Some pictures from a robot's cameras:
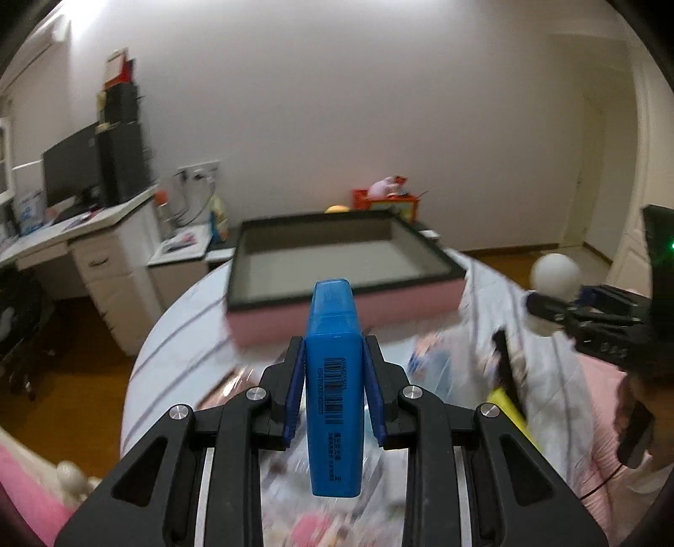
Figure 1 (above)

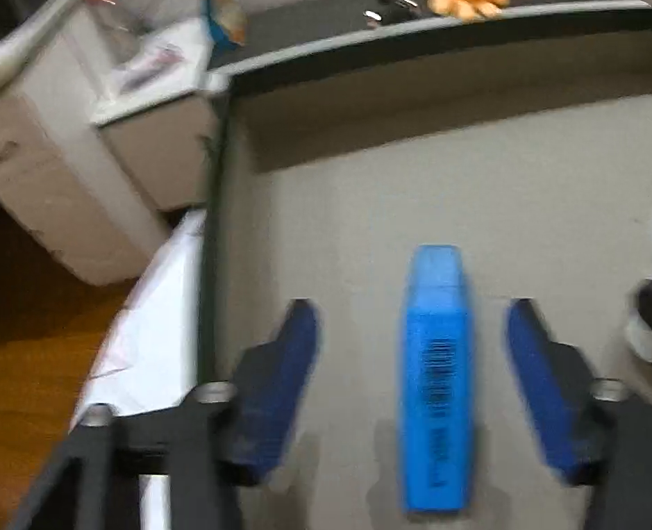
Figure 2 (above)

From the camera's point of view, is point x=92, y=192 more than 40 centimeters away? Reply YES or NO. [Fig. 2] YES.
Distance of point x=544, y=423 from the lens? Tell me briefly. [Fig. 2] Looks like 7.8 centimeters.
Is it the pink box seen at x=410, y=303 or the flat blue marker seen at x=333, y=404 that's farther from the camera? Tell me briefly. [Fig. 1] The pink box, I'd say.
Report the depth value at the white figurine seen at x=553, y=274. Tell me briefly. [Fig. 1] Close to 14.8 centimeters.
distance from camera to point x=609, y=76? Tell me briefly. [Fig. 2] It's about 20.1 centimeters away.
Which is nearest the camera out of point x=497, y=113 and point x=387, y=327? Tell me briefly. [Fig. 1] Point x=387, y=327, by the look of it.
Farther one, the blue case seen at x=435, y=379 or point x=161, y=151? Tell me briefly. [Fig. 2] point x=161, y=151
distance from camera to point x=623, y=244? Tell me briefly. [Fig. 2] Estimated at 16.1 centimeters.
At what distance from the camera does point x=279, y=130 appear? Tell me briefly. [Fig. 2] Around 22.9 centimeters.
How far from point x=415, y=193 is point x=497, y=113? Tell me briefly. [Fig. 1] I get 99.5 centimeters.
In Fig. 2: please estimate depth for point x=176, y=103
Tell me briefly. It's roughly 87.5 centimeters from the lens.
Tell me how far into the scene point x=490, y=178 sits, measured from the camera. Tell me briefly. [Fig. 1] 161.7 centimeters, roughly.
